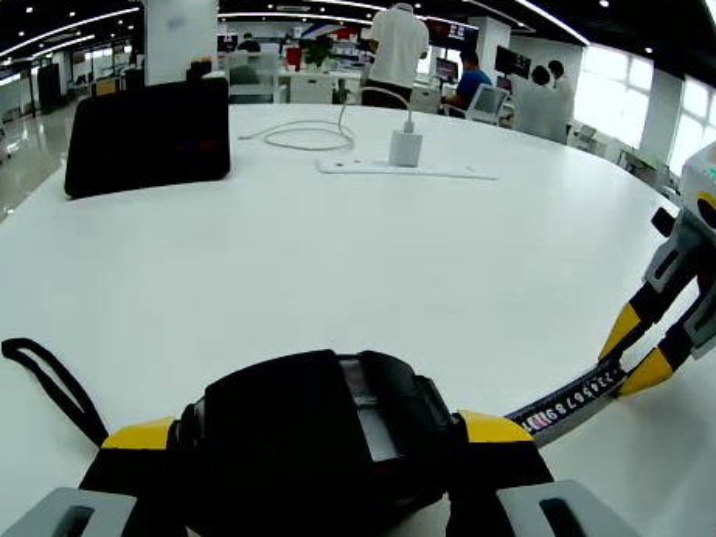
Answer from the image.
<question>How far into the scene is pixel 406,185, counting from the camera? In m, please. No need to be exact. Leave out the unit.</question>
<answer>0.4</answer>
<question>Depth estimate for pixel 188,53, please. In m, please. No need to be exact. Leave out the unit.</question>
<answer>3.8</answer>
<question>Which has the lower depth value, the case @ 320,449 or pixel 392,42?</question>
<answer>case @ 320,449</answer>
<question>Where along the depth axis is pixel 312,50, counting from the camera? In m, please. No need to be exact. Leave out the unit.</question>
<answer>3.2</answer>
<question>Out of pixel 378,435 and pixel 494,3, which is closer in?</question>
<answer>pixel 378,435</answer>
<question>What distance is pixel 239,89 from the camera at? In m, please. No need to be exact. Leave out the unit.</question>
<answer>2.5</answer>
